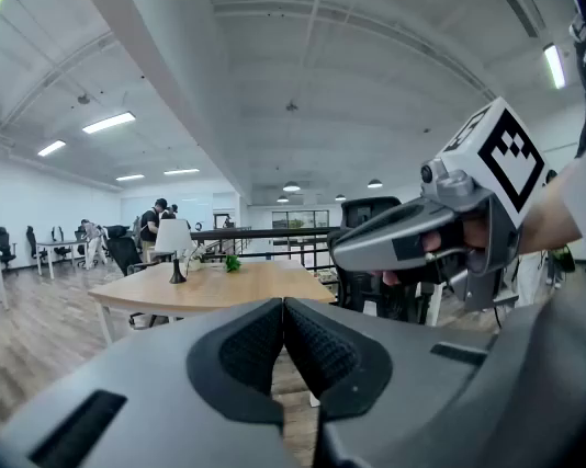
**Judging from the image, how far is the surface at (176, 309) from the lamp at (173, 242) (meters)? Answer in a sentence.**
The surface at (176, 309) and the lamp at (173, 242) are 0.369 m apart.

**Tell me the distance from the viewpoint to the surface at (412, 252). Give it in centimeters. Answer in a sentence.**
The distance between the lens and the surface at (412, 252) is 11.9 cm.

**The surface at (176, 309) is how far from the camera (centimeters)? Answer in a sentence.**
Along the camera's viewing axis, the surface at (176, 309) is 59.6 cm out.

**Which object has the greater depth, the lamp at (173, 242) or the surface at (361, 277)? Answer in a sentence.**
Seen from the camera, of the lamp at (173, 242) and the surface at (361, 277) the further one is the surface at (361, 277).

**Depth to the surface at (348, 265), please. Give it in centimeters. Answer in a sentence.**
Relative to the camera, the surface at (348, 265) sits at a depth of 15.7 cm.

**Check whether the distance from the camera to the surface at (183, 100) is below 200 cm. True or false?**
true

